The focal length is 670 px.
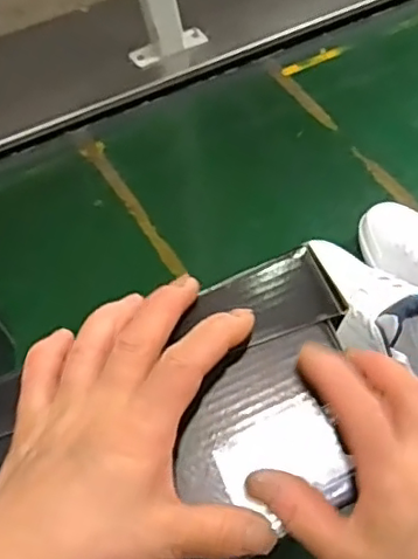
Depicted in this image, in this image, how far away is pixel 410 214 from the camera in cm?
73.1

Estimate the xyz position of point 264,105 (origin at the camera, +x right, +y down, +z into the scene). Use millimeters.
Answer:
(83, -246, 979)

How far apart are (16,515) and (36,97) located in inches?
33.86

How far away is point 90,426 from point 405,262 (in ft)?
1.618

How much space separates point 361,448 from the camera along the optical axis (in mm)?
276

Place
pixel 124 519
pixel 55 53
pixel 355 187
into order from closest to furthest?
pixel 124 519, pixel 355 187, pixel 55 53

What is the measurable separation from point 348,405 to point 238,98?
0.775 m

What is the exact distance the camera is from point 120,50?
3.453 ft

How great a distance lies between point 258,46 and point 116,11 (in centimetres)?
22.3

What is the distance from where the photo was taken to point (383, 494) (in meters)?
0.266

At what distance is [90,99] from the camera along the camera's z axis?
1018 mm

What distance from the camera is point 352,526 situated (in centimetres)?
27.5

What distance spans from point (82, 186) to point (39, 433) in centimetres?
66.4

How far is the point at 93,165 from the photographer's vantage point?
3.095 ft

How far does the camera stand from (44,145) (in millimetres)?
980

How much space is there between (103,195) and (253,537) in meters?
0.676

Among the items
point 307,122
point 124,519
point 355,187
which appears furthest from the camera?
point 307,122

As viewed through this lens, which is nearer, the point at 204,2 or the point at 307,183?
the point at 307,183

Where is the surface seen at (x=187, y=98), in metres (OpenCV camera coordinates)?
(-0.026, -0.257, 1.003)

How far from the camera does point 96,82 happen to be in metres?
1.030

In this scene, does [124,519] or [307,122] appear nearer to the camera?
[124,519]

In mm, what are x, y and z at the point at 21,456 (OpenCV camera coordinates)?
(-74, 72, 285)

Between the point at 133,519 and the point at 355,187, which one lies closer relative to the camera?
the point at 133,519
